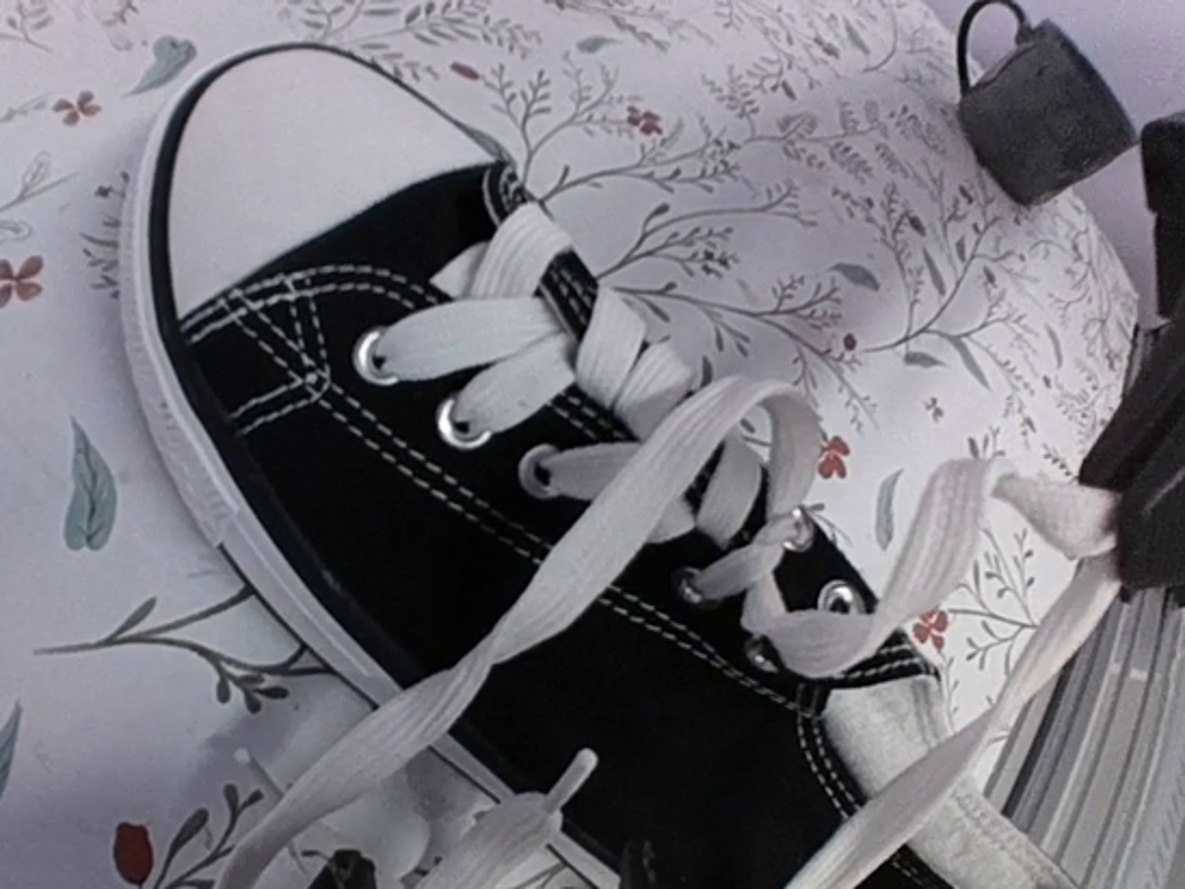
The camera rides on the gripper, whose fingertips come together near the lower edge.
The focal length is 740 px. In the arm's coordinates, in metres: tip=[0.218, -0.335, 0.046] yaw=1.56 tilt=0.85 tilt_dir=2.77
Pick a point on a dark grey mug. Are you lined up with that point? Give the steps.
Dark grey mug: pixel (1041, 100)
Going straight down, the gripper lands at: (419, 847)
Gap right in the picture ≈ 0.311 m
Gap up in the picture ≈ 0.322 m
Picture right, in the arm's axes = (cos(yaw), sin(yaw)) = (cos(1.56), sin(1.56)) = (0.011, 1.000)
Picture up, in the arm's axes = (-sin(yaw), cos(yaw)) = (-1.000, 0.011)
Move = gap right * picture right + gap up * picture up = 0.311 * (0.011, 1.000) + 0.322 * (-1.000, 0.011) = (-0.319, 0.315) m
Goal = tip + move = (0.218, -0.335) + (-0.319, 0.315) = (-0.101, -0.020) m
Length of the move = sqrt((-0.319)^2 + 0.315^2) = 0.448 m
Lined up (within 0.02 m)? 0.448 >= 0.02, so no
